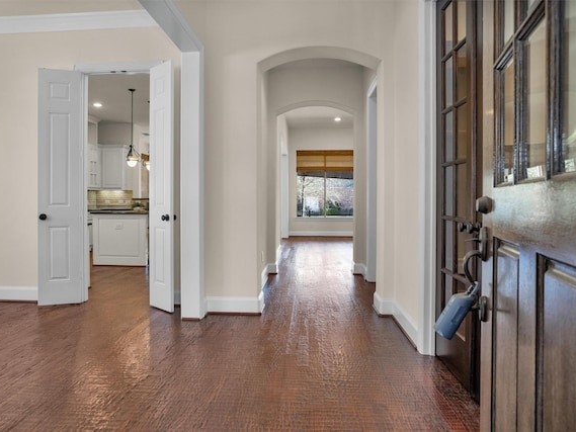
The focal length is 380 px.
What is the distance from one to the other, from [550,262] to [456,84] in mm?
1907

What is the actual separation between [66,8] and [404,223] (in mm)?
3881

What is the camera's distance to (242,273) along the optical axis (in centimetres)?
353

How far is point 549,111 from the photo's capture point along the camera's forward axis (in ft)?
2.05

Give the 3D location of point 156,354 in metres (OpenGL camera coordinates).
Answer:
(-0.91, -0.95, -2.56)

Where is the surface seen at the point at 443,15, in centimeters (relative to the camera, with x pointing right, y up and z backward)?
(101, 130, -246)

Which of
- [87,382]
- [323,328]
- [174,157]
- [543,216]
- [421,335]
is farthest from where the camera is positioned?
[174,157]

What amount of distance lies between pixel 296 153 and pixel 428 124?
879 cm

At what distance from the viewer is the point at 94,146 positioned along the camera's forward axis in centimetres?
845

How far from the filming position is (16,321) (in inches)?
130

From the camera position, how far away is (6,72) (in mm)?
3950

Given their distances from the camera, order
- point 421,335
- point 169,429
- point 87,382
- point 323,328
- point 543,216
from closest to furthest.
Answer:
point 543,216 < point 169,429 < point 87,382 < point 421,335 < point 323,328

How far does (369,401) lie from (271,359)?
2.43 ft

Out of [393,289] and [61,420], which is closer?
[61,420]

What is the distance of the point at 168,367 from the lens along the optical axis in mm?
2352

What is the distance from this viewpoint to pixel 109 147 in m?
8.71

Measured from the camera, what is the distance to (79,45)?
12.9 feet

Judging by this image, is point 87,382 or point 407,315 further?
point 407,315

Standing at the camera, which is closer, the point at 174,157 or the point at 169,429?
the point at 169,429

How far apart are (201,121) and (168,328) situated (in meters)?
1.82

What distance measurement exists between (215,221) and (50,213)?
5.77 feet

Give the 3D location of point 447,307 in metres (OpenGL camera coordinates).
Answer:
(0.40, -0.23, -0.95)

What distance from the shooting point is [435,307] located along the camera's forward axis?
8.33 ft
